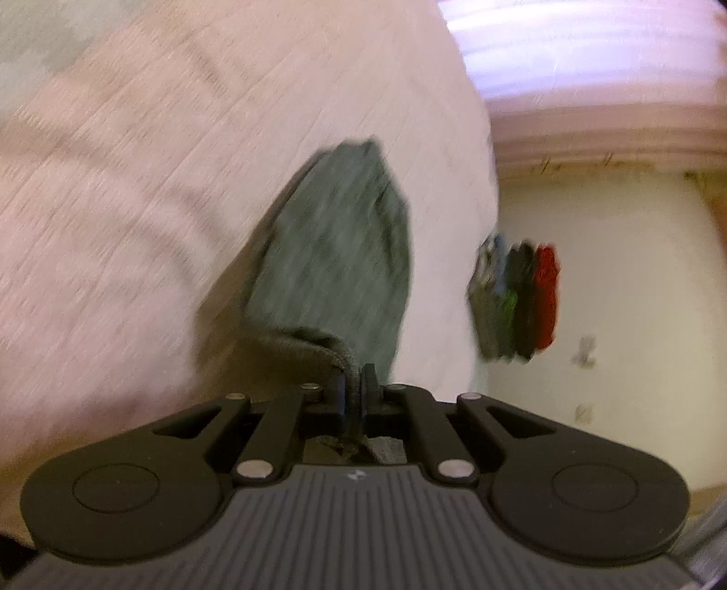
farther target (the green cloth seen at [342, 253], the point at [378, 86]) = the point at [378, 86]
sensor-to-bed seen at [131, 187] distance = 6.1 inches
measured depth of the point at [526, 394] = 69.1 inches
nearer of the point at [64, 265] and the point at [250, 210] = the point at [64, 265]
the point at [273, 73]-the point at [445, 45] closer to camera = the point at [273, 73]
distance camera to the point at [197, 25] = 7.0 inches
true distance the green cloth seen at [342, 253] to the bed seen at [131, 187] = 7.4 inches
